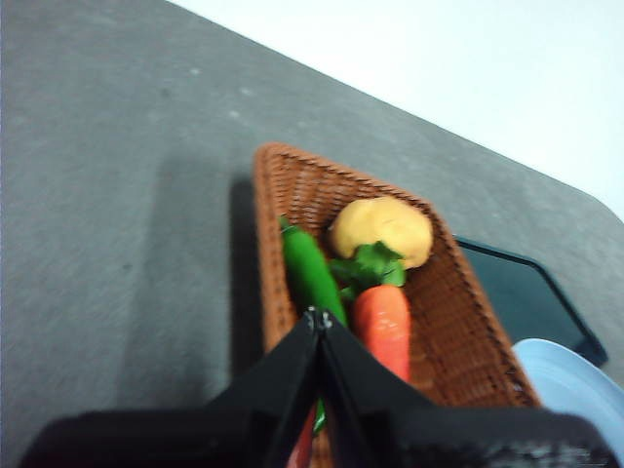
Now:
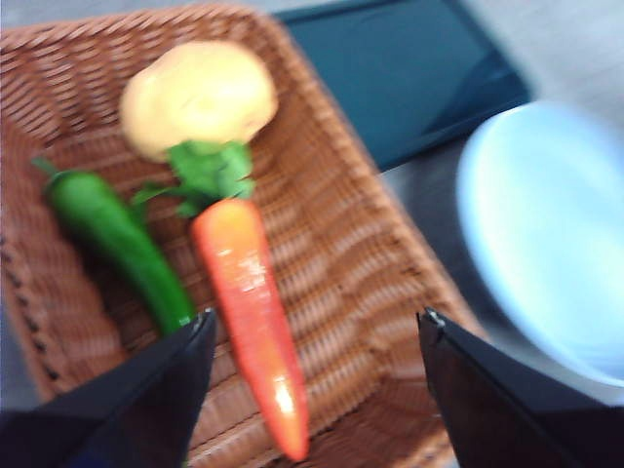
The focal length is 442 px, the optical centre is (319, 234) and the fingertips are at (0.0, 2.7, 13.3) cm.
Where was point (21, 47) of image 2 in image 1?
[301, 160]
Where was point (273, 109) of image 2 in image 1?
[425, 259]
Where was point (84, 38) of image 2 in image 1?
[333, 172]
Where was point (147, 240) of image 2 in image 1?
[334, 285]
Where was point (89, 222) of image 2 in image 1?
[302, 260]
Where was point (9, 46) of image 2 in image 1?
[297, 156]
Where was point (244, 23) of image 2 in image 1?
[421, 208]
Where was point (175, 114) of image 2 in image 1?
[377, 225]
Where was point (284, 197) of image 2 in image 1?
[415, 322]
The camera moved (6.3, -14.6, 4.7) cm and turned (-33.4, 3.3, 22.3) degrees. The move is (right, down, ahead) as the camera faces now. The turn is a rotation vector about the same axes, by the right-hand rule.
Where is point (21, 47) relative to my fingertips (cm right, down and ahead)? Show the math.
Same point in image 1: (301, 160)
Lens distortion: small
Without the rotation = (301, 160) rotated by (33.4, -3.3, -22.3) degrees = (167, -144)
Shift in y = -144 - 47 = -191 px
Pixels from centre = -144 - 234 = -378 px
Depth = (focal length × move down - pixels from centre × move ahead) / shift = (442 × (-14.6) - (-378) × 4.7) / (-191) = (-6453.2 - (-1776.6)) / (-191) = -4676.6 / (-191) = 24.5 cm
Right of the camera = (x - centre x) × depth / focal length = (21 - 319) × 24.5 / 442 = -16.5 cm
Down from the camera = (y - centre y) × depth / focal length = (47 - 234) × 24.5 / 442 = -10.4 cm
Offset = (right, down, depth) - fingertips = (-16.5, -10.4, 24.5) - (0.0, 2.7, 13.3) = (-16.5, -13.1, 11.2) cm
Would closing now pinch that exact spot? no
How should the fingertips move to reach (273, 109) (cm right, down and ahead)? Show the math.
Same point in image 1: (425, 259)
Lens distortion: small
Without the rotation = (425, 259) rotated by (33.4, -3.3, -22.3) degrees = (360, -62)
Shift in y = -62 - 109 = -171 px
Pixels from centre = -62 - 234 = -296 px
Depth = (focal length × move down - pixels from centre × move ahead) / shift = (442 × (-14.6) - (-296) × 4.7) / (-171) = (-6453.2 - (-1391.2)) / (-171) = -5062 / (-171) = 29.6 cm
Right of the camera = (x - centre x) × depth / focal length = (273 - 319) × 29.6 / 442 = -3.1 cm
Down from the camera = (y - centre y) × depth / focal length = (109 - 234) × 29.6 / 442 = -8.4 cm
Offset = (right, down, depth) - fingertips = (-3.1, -8.4, 29.6) - (0.0, 2.7, 13.3) = (-3.1, -11.1, 16.3) cm
Would closing now pinch that exact spot? no
